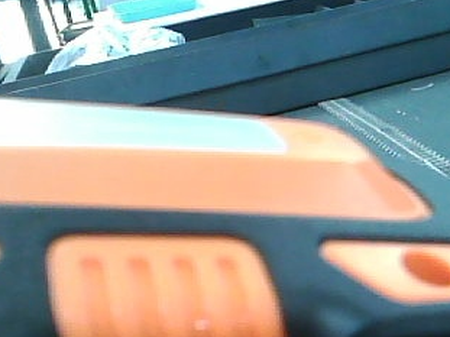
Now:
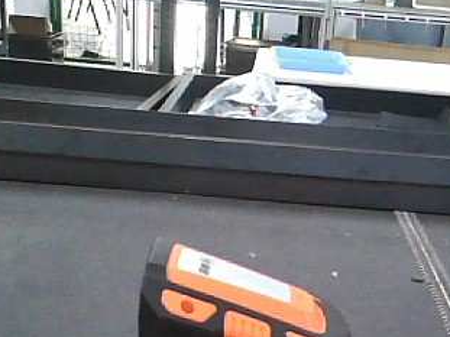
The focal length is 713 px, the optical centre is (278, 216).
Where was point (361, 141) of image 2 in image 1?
[244, 45]
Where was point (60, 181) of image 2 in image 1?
out of view
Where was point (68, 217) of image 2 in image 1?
out of view
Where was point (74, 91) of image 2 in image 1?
out of view
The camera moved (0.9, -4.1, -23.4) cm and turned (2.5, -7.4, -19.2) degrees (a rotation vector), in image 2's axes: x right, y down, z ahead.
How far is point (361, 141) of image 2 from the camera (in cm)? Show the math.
Same point in image 1: (244, 45)
Lens distortion: small
Without the rotation = (244, 45) rotated by (-2.5, 7.4, 19.2) degrees = (387, 90)
Shift in y = 90 − 141 = -51 px
Pixels from centre = 90 − 216 = -126 px
Depth = (focal length × move down − pixels from centre × move ahead) ÷ shift = (713 × (-4.1) − (-126) × (-23.4)) ÷ (-51) = (-2923.3 − 2948.4) ÷ (-51) = -5871.7 ÷ (-51) = 115.1 cm
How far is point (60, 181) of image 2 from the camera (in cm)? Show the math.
Same point in image 1: out of view, so can't triangulate
Depth ≈ 93.9 cm
